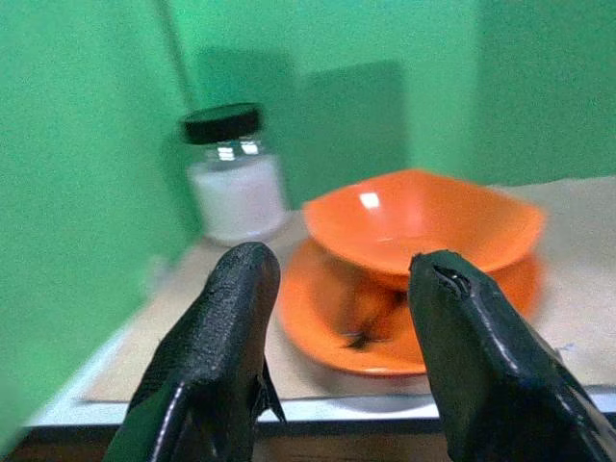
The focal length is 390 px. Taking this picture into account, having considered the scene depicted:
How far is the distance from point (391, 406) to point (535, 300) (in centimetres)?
14.4

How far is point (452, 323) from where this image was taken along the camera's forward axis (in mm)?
75

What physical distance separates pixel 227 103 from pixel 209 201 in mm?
139

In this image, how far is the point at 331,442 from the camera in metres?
0.249

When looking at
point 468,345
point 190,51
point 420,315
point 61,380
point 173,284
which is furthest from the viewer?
point 190,51

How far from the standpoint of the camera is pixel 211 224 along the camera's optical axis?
48.5 centimetres

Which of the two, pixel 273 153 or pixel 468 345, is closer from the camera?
pixel 468 345

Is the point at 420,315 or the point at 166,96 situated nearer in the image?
the point at 420,315

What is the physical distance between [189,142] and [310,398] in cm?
30.8

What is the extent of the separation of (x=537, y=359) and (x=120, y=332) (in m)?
0.378

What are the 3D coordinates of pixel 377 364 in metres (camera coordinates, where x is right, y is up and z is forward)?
(0.046, -0.093, 0.270)

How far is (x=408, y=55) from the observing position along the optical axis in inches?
18.27

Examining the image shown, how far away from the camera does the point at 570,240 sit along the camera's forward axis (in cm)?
38.9

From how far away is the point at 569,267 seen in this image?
351 millimetres

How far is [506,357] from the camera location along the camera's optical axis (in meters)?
0.061

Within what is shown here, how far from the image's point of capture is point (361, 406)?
0.841 ft

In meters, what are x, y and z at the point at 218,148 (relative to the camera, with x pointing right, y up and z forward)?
(-0.103, 0.090, 0.432)

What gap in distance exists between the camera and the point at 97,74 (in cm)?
37.0

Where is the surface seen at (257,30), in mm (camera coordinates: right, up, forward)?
(-64, 240, 469)

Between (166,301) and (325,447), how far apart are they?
8.83 inches

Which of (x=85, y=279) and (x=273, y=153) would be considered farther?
(x=273, y=153)

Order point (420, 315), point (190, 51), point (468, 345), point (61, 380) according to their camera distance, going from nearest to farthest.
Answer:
point (468, 345), point (420, 315), point (61, 380), point (190, 51)

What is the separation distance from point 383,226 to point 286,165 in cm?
18.5
